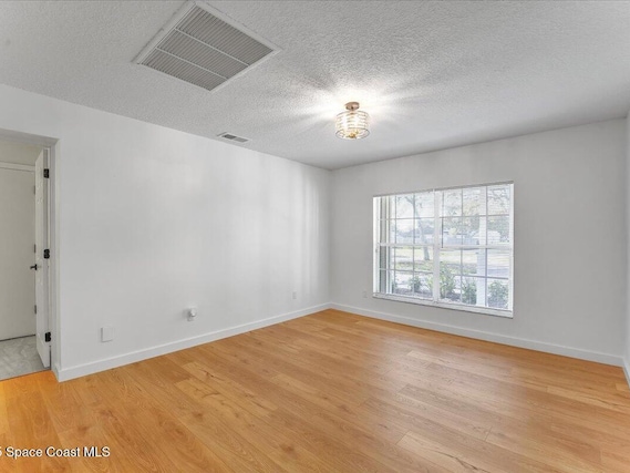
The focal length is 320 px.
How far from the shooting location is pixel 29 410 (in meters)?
2.28

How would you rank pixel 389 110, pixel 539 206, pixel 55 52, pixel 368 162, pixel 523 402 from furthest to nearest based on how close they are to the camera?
pixel 368 162 > pixel 539 206 > pixel 389 110 > pixel 523 402 > pixel 55 52

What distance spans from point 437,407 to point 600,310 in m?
2.19

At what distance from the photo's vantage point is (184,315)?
3.60 metres

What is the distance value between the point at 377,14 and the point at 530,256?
317 centimetres

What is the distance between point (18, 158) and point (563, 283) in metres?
6.51

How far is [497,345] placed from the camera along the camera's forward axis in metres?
3.73

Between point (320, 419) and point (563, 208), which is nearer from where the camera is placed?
point (320, 419)

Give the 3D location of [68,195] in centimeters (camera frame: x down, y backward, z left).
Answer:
(-36, -281, 219)

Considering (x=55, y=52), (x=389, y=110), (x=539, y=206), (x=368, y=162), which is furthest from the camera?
(x=368, y=162)

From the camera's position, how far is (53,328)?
9.62 feet

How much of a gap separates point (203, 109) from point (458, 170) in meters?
3.14

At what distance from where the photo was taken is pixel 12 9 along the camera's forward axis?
164 centimetres

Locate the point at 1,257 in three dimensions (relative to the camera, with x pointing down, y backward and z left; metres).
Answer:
(0.25, -3.82, 3.77)

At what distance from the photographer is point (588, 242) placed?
10.7ft

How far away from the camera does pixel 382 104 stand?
111 inches

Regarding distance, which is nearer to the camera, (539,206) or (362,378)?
(362,378)

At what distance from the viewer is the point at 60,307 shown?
2.77m

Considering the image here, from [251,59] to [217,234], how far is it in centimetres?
229

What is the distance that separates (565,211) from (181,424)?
409 centimetres

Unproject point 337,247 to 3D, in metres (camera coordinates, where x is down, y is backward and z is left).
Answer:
(0.19, -5.51, -0.38)

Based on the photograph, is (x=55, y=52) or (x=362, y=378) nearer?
(x=55, y=52)

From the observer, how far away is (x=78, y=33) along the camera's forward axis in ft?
6.04
